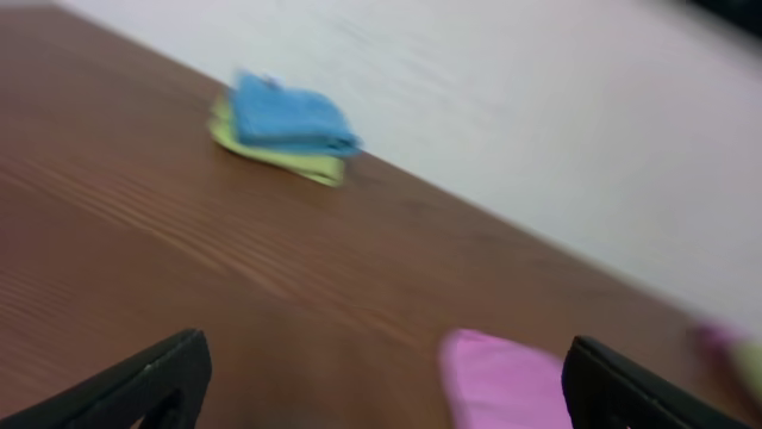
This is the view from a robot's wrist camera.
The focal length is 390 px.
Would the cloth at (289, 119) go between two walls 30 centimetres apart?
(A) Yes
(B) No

A

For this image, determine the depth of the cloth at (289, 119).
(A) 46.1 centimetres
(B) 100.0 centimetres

A

